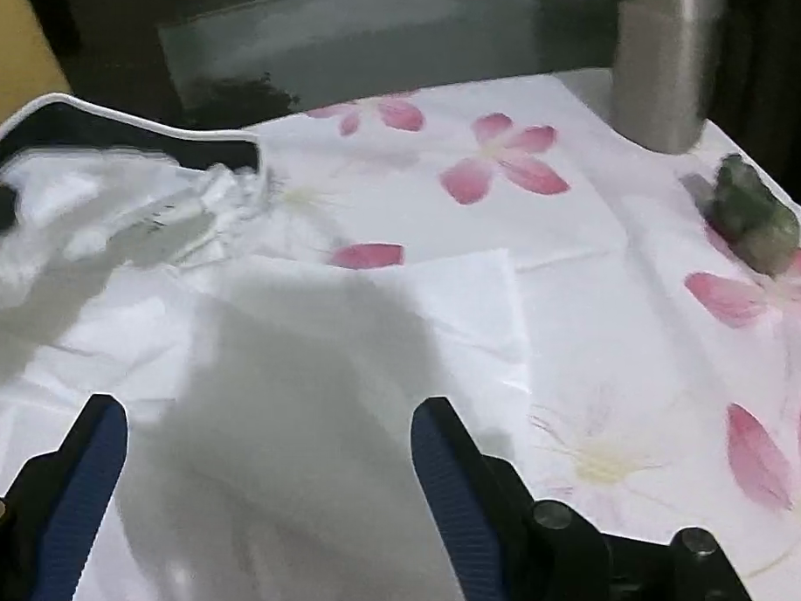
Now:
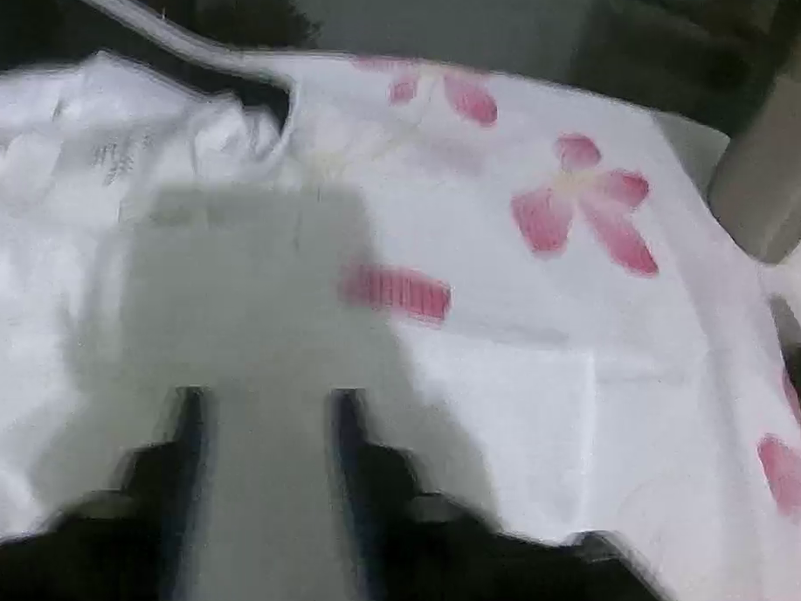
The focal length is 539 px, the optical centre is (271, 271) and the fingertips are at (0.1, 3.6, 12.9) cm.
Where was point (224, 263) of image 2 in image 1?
[239, 275]
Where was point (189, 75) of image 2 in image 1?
[187, 156]
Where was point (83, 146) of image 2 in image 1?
[121, 226]
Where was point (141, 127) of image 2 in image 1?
[161, 201]
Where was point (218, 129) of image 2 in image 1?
[217, 188]
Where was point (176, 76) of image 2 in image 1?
[176, 160]
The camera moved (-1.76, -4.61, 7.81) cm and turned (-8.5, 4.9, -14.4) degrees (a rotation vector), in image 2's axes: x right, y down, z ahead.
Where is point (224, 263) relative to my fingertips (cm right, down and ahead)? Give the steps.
Same point in image 1: (239, 275)
Lens distortion: small
With the camera's turn undone = (239, 275) rotated by (8.5, -4.9, 14.4) degrees = (202, 181)
Shift in y = 181 − 263 = -82 px
Pixels from centre = 181 − 271 = -90 px
Depth = (focal length × move down − pixels from centre × move ahead) / shift = (539 × (-4.61) − (-90) × 7.81) / (-82) = (-2484.79 − (-702.9)) / (-82) = -1781.89 / (-82) = 21.7 cm
Right of the camera = (x − centre x) × depth / focal length = (224 − 271) × 21.7 / 539 = -1.9 cm
Down from the camera = (y − centre y) × depth / focal length = (263 − 271) × 21.7 / 539 = -0.3 cm
From the fingertips = (right, down, depth) − fingertips = (-1.9, -0.3, 21.7) − (0.1, 3.6, 12.9) = (-2.0, -3.9, 8.8) cm
Between the fingers? no
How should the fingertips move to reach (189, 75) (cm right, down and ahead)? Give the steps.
Same point in image 1: (187, 156)
Lens distortion: too large to triangulate
Depth by eye ≈ 23.5 cm
Right of the camera ≈ -3.8 cm
Down from the camera ≈ -9.1 cm
From the fingertips = (right, down, depth) − fingertips = (-3.8, -9.1, 23.5) − (0.1, 3.6, 12.9) = (-3.9, -12.7, 10.6) cm
Between the fingers? no
